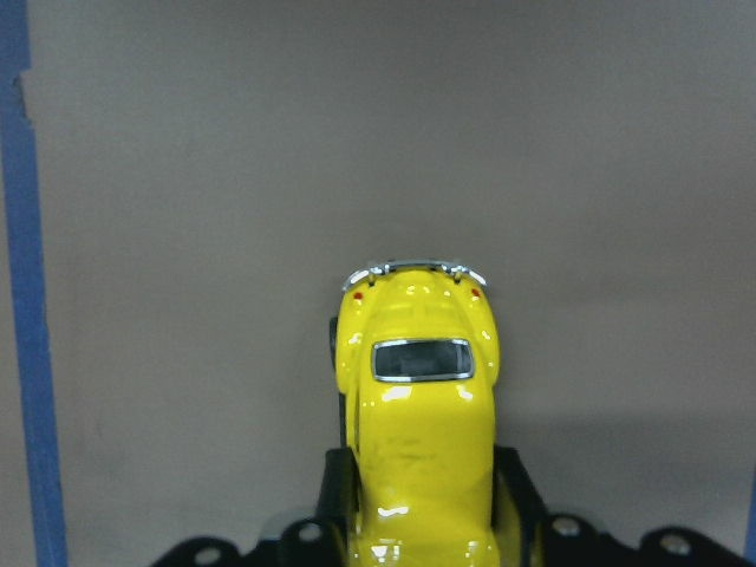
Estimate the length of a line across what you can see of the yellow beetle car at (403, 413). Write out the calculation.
Real span ≈ 4.0 cm
Endpoints: (343, 413), (494, 413)
Span in the image = 494 − 343 = 151 px
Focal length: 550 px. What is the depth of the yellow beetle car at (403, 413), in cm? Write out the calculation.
Distance = focal length × real span / span in the image = 550 × 4.0 / 151 = 14.6 cm
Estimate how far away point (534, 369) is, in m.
0.177
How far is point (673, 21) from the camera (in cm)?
16.2
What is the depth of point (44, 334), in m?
0.167
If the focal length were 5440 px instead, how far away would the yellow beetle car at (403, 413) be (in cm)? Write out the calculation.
Distance = focal length × real span / span in the image = 5440 × 4.0 / 151 = 144.1 cm
